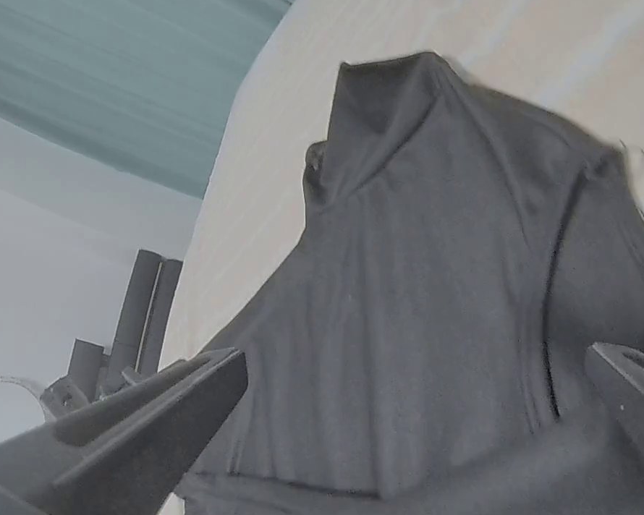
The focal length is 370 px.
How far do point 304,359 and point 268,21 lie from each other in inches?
65.68

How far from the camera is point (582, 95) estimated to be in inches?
5.11

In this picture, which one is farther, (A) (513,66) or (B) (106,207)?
(B) (106,207)

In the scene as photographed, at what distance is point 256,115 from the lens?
803mm

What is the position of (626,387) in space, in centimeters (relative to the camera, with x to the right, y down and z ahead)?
(6.5, 3.3, 6.6)

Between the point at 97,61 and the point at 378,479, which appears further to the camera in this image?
the point at 97,61

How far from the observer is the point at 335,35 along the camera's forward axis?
19.15 inches

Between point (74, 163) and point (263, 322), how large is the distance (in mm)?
2566

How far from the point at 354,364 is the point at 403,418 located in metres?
0.055

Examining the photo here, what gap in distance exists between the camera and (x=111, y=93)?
189.8 centimetres

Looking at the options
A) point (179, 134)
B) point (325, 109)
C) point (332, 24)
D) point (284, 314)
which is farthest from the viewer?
point (179, 134)

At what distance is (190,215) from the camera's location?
2662 mm

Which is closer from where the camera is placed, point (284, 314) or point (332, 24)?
point (284, 314)

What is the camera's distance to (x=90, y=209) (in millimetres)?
2281

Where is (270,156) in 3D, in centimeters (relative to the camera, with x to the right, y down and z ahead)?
(-8.1, -15.0, 56.4)

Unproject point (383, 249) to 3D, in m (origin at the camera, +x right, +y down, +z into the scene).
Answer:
(0.039, -0.004, 0.238)

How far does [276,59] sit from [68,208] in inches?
79.42

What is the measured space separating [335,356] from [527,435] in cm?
14.6

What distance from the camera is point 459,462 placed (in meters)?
0.149

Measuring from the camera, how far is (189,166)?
245.7 cm

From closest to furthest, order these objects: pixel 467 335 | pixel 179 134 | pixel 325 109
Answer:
pixel 467 335
pixel 325 109
pixel 179 134

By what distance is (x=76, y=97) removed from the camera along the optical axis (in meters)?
1.911

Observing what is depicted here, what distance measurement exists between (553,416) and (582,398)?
12 millimetres
